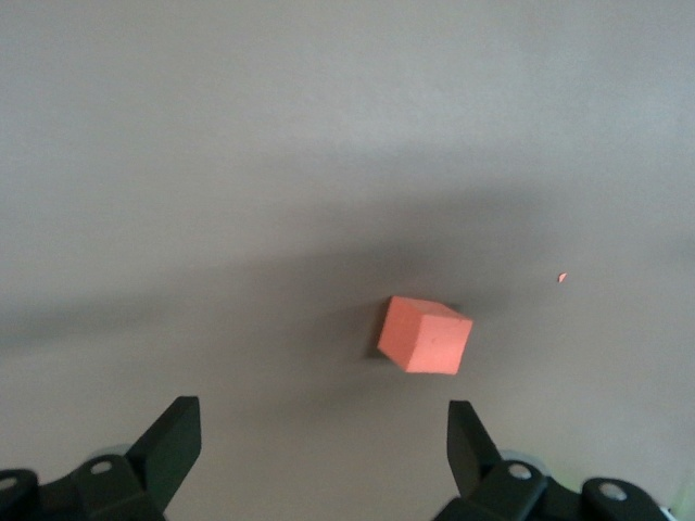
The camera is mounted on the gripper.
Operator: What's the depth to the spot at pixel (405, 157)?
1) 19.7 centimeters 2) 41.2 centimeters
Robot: 2
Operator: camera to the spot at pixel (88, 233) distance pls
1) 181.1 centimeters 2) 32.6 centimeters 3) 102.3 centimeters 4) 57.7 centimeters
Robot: 2
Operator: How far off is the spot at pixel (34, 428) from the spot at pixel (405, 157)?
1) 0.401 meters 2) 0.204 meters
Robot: 1
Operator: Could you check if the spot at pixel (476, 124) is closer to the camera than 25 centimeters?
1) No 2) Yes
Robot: 1
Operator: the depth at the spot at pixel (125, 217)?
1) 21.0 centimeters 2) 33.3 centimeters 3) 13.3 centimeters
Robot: 2
